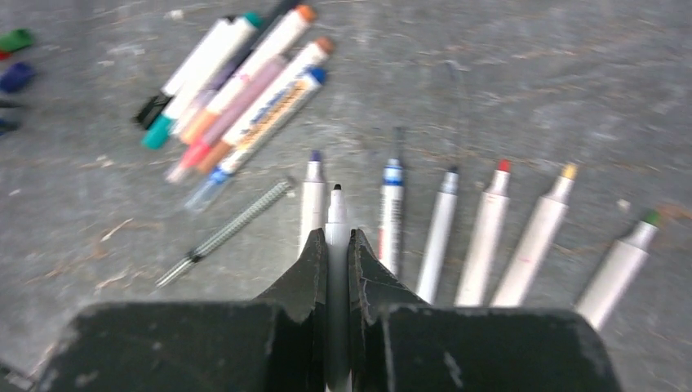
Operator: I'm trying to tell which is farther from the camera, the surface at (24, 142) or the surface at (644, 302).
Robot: The surface at (24, 142)
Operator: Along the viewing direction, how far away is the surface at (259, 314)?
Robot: 3.4cm
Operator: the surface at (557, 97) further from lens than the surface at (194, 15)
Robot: No
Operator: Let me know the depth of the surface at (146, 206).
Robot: 27.1cm
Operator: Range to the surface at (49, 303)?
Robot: 30.6cm
